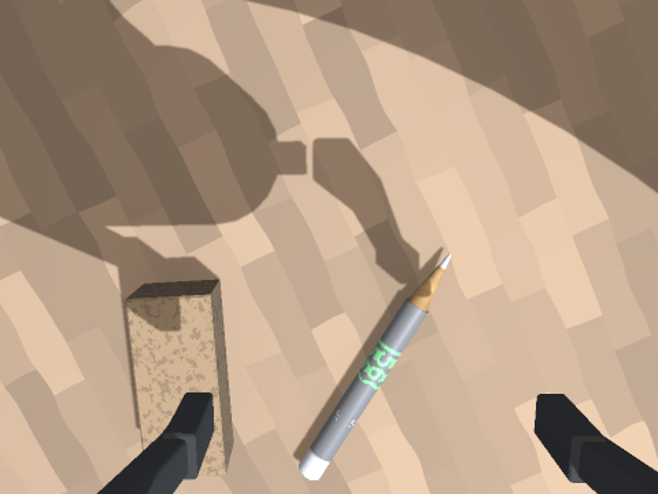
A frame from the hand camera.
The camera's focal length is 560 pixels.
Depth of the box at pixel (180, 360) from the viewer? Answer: Approx. 0.208 meters
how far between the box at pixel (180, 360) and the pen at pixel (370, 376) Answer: Approx. 0.077 meters
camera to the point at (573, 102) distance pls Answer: Approx. 0.225 meters
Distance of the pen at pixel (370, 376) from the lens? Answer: Approx. 0.230 meters
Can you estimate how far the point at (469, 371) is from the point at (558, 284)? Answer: Approx. 0.052 meters
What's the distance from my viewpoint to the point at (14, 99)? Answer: Approx. 0.215 meters
